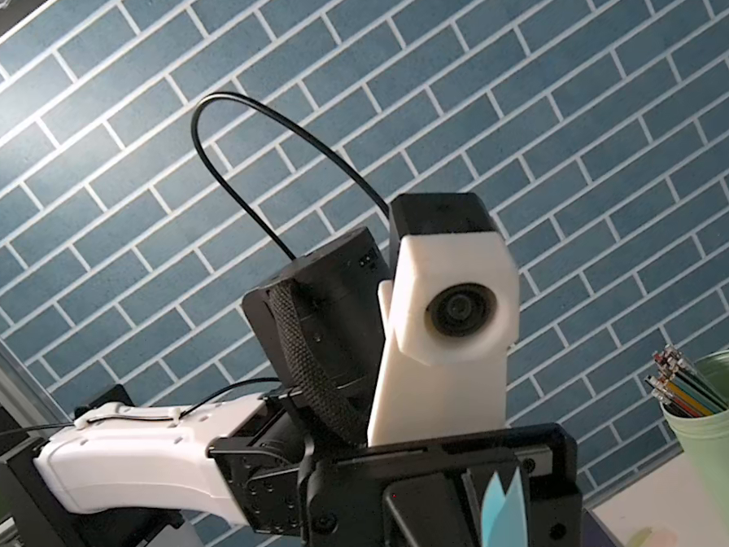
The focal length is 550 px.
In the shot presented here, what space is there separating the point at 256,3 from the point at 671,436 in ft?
2.439

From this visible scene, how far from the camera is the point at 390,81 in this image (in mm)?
673

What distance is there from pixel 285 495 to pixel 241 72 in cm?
52.4

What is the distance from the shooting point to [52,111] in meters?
0.720

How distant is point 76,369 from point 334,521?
26.81 inches

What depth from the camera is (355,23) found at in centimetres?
66.7

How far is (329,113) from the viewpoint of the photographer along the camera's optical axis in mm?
686

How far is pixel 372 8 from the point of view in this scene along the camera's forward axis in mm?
662

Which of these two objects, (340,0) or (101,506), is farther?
(340,0)

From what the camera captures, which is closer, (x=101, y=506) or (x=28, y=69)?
(x=101, y=506)

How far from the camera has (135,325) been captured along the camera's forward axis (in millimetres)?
754

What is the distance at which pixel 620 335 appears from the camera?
69.2 centimetres

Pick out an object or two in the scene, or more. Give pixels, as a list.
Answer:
- paper (504,543)

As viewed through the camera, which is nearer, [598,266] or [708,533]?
[708,533]

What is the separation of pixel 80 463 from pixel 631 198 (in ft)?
2.052

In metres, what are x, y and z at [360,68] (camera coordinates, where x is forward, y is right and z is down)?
(0.674, 0.003, -0.219)

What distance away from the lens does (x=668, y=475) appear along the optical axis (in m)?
0.610

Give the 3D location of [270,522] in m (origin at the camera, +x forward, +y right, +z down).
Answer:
(0.296, -0.047, 0.123)
